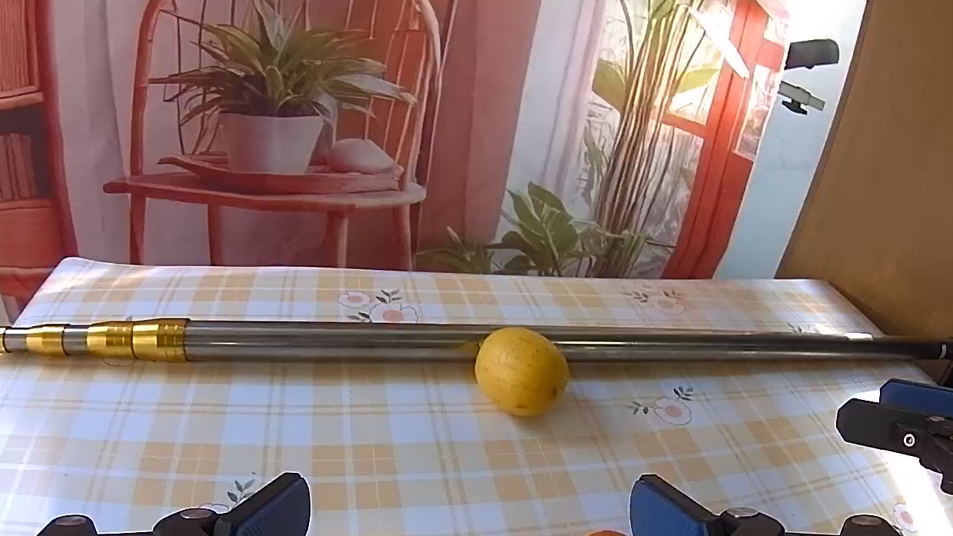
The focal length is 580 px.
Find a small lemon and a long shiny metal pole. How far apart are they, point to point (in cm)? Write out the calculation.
Small lemon: at (518, 368), depth ≈ 35.3 cm
Long shiny metal pole: at (160, 337), depth ≈ 35.5 cm
Offset across the image ≈ 24.2 cm
Depth offset = 35.5 - 35.3 = 0.2 cm
Total distance = √(offset across the image² + depth offset²) = √(24.2² + 0.2²) = 24.2 cm
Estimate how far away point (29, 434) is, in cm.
28.9
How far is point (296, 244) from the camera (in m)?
0.790
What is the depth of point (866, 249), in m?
0.638
